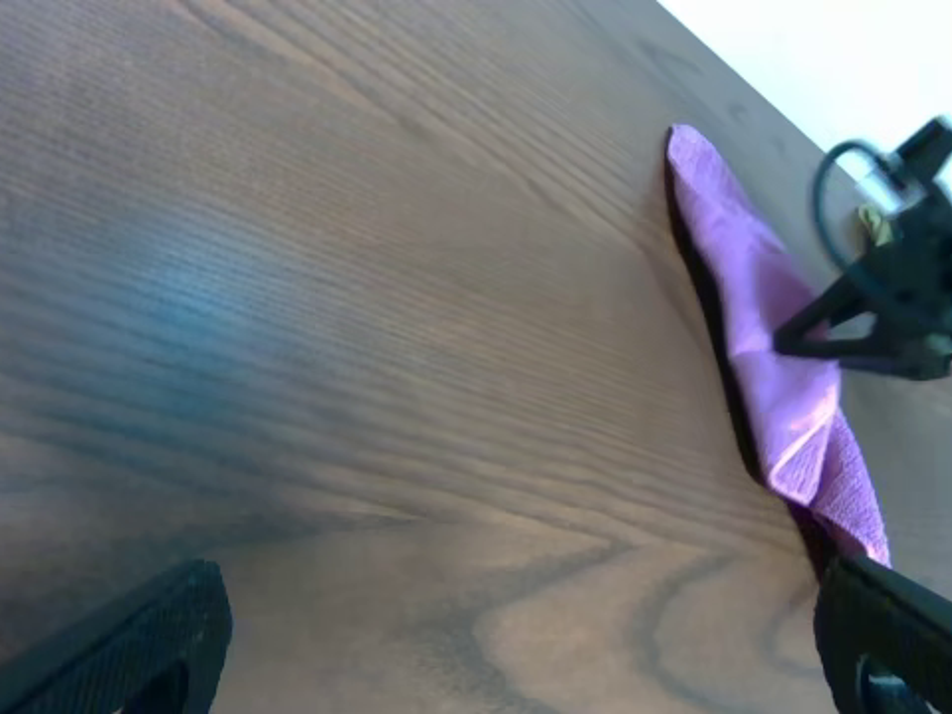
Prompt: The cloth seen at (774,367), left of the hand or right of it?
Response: Right

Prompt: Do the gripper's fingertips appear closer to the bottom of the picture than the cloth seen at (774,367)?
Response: Yes

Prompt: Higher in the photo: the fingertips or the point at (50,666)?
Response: The fingertips

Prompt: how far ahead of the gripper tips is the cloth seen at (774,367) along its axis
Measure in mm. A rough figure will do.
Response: 272mm

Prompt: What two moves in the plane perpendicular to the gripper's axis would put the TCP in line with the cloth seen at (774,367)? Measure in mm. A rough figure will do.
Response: 157mm to the right, 102mm down

